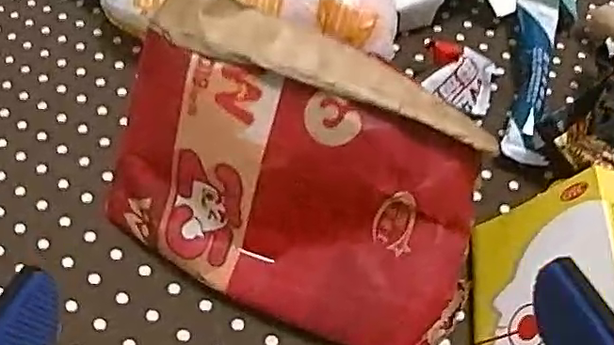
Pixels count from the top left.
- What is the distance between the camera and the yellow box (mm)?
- 148 mm, roughly.
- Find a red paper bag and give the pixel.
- column 290, row 201
